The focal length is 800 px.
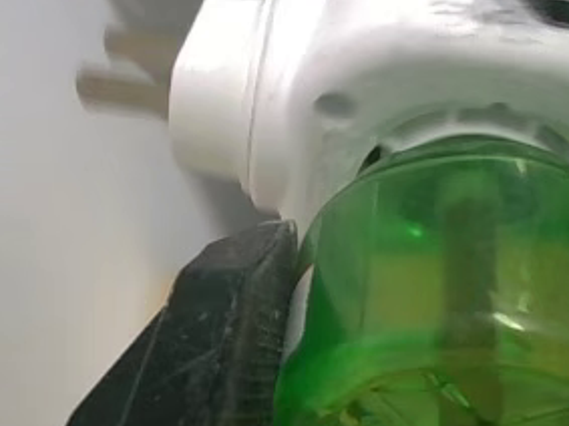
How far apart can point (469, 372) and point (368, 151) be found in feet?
0.129

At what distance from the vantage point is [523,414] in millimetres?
74

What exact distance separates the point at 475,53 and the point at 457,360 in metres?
0.038

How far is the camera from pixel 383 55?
9.2cm

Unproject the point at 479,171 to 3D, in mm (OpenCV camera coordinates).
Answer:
(20, -4, 82)

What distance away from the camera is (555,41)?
0.292 ft

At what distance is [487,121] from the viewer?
0.094m

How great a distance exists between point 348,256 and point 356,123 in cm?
2.4

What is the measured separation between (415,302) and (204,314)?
19 mm

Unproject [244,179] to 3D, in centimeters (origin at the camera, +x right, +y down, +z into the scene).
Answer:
(-0.6, -0.5, 12.2)

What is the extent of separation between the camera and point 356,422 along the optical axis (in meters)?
0.078

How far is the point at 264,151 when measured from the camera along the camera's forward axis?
112mm

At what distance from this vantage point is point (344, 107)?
0.100 m

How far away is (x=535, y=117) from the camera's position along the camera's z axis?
3.70 inches

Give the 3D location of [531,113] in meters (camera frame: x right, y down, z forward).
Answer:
(0.030, -0.012, 0.094)

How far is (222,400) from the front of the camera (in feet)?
0.217

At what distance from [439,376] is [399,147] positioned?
3.6 centimetres
